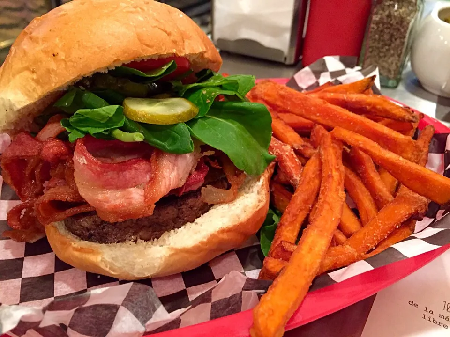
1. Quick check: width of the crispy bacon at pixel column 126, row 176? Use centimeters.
Close to 3.6 cm.
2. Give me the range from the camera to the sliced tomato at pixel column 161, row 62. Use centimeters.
I'd estimate 28.0 cm.
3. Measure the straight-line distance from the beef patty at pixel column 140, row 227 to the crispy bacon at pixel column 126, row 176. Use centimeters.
That's roughly 2.7 cm.
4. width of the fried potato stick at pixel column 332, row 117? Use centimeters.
Probably around 1.2 cm.
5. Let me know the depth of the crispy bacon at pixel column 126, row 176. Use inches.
It's about 10.5 in away.
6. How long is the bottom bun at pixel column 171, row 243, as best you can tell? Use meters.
around 0.103 m
